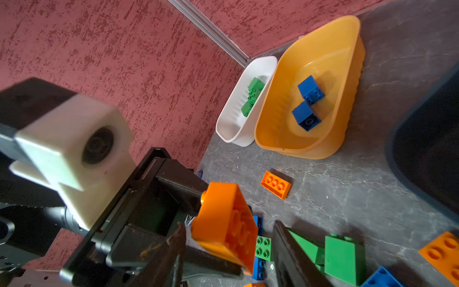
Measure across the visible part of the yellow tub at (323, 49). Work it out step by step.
Actual size ≈ 17.1 cm
Edges: (273, 74), (355, 94)
Size in the image = √((355 - 273)² + (94 - 74)²) = 84 px
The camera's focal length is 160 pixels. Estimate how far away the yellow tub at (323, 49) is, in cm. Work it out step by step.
Distance from the camera = focal length × actual size / size in the image = 160 × 17.1 / 84 = 32.6 cm
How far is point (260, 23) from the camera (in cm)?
52.4
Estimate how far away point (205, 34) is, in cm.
66.2
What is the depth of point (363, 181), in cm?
22.3
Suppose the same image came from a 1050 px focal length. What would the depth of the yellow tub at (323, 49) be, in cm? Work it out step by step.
Distance from the camera = focal length × actual size / size in the image = 1050 × 17.1 / 84 = 213.8 cm
